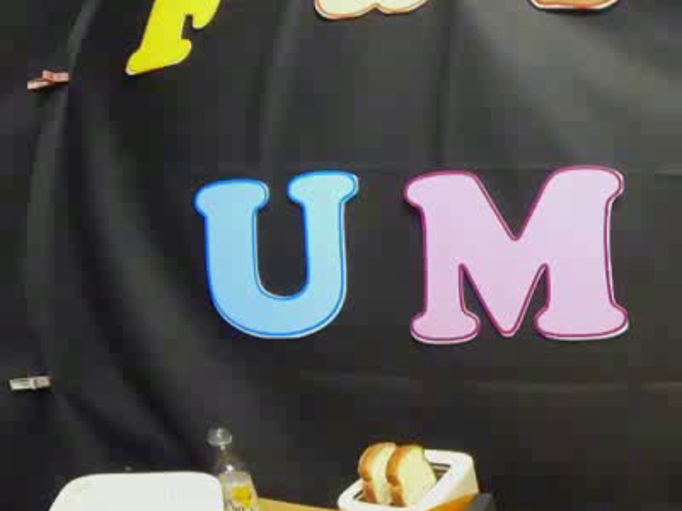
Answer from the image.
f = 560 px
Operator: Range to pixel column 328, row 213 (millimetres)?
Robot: 958
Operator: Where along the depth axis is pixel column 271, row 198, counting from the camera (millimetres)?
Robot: 993
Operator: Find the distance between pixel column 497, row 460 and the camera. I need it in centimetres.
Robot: 84.8
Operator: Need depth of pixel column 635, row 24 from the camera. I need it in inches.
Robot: 31.1
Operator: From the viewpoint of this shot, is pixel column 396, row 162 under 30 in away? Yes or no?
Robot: no
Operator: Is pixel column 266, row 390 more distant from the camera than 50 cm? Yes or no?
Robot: yes
